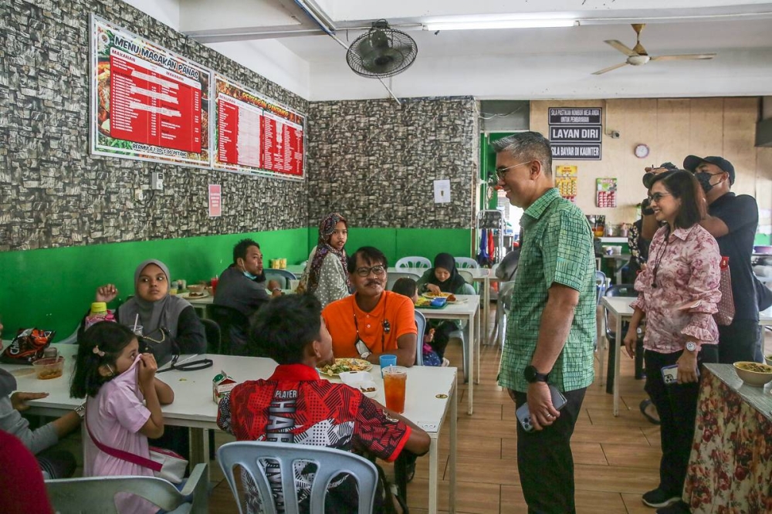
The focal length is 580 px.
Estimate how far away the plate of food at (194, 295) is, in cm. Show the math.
Endpoints: (177, 295), (210, 295)
Real size ≈ 26.3 cm
Apparent size = 210 - 177 = 33 px
Depth = focal length * real size / apparent size = 580 * 26.3 / 33 = 462.2 cm
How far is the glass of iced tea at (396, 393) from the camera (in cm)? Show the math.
Endpoints: (396, 365), (393, 412)
Real size ≈ 15.9 cm
Apparent size = sqrt((396 - 393)^2 + (412 - 365)^2) = 47 px
Depth = focal length * real size / apparent size = 580 * 15.9 / 47 = 196.2 cm
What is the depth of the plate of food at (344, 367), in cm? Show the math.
Endpoints: (318, 370), (369, 361)
Real size ≈ 21.6 cm
Apparent size = sqrt((369 - 318)^2 + (370 - 361)^2) = 52 px
Depth = focal length * real size / apparent size = 580 * 21.6 / 52 = 240.9 cm
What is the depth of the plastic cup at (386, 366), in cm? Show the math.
Endpoints: (382, 354), (382, 377)
Real size ≈ 8.9 cm
Apparent size = 377 - 354 = 23 px
Depth = focal length * real size / apparent size = 580 * 8.9 / 23 = 224.4 cm
